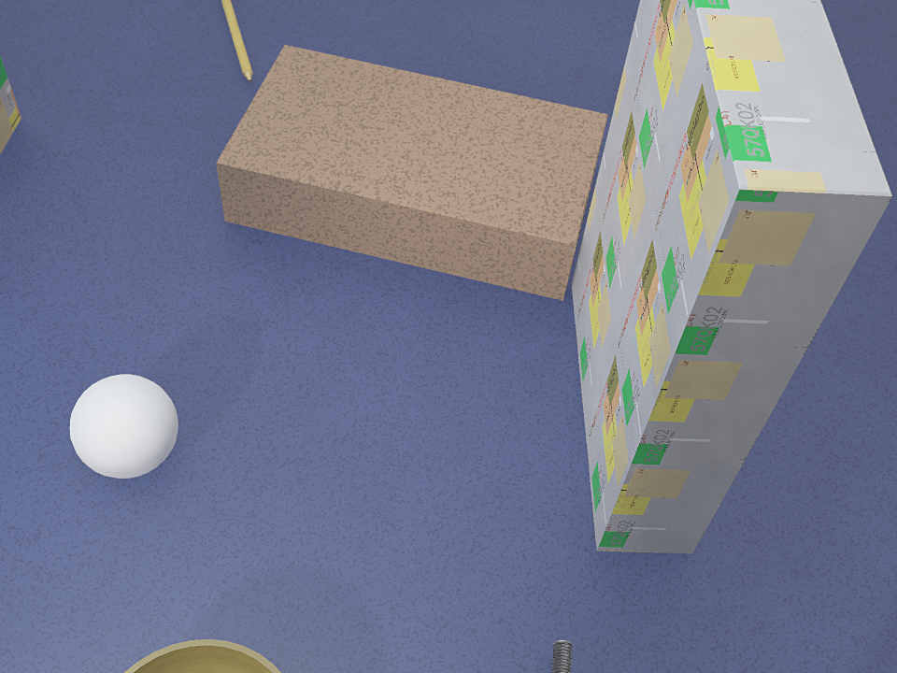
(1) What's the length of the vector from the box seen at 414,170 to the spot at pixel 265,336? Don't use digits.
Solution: fourteen centimetres
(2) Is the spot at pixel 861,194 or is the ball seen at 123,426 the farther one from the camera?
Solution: the ball seen at 123,426
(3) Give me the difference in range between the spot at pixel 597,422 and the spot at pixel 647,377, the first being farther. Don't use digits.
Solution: eleven centimetres
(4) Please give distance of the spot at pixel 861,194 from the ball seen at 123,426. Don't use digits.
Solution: thirty-eight centimetres
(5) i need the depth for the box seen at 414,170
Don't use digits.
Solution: sixty-seven centimetres
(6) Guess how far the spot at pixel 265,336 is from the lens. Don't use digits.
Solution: sixty-five centimetres
